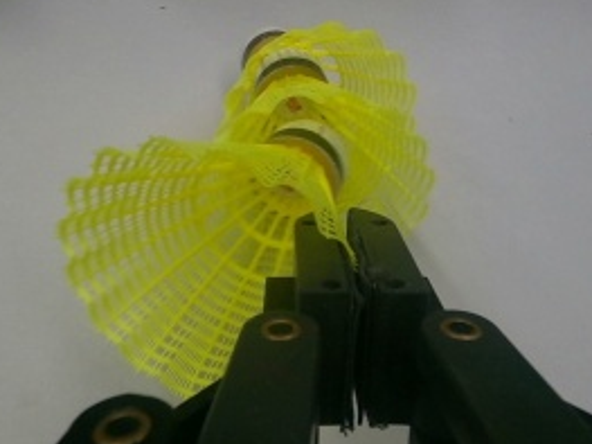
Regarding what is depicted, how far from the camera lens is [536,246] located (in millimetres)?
172

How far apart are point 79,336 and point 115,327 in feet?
0.078

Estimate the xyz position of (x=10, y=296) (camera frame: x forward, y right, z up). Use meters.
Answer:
(0.140, -0.082, -0.021)

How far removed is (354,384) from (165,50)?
0.606ft

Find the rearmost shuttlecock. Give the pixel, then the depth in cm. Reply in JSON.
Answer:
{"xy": [194, 253], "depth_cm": 13.7}

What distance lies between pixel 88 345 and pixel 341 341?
7.7cm

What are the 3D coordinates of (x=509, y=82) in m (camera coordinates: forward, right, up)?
(0.233, 0.102, 0.067)

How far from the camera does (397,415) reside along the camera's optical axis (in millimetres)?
79

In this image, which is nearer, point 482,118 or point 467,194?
point 467,194

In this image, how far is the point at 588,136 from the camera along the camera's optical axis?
213 mm

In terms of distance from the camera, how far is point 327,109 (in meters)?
0.150

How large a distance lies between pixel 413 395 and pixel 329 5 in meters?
0.230

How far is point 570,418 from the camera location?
0.054 metres

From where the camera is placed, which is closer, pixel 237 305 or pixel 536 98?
pixel 237 305

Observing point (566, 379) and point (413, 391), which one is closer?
point (413, 391)

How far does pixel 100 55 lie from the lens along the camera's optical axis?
0.694ft

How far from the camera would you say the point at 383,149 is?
16.2cm

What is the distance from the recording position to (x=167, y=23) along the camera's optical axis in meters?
0.231
